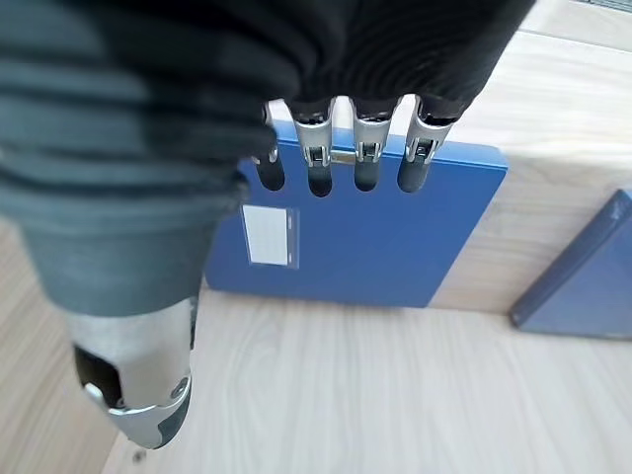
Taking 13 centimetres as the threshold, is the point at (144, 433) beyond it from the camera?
Nope

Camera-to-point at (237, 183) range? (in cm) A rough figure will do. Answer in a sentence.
In camera coordinates, the point at (237, 183) has a depth of 6 centimetres.

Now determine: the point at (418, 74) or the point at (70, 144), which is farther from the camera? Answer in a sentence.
As for the point at (418, 74) and the point at (70, 144), the farther away is the point at (418, 74).

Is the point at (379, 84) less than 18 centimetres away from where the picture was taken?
Yep

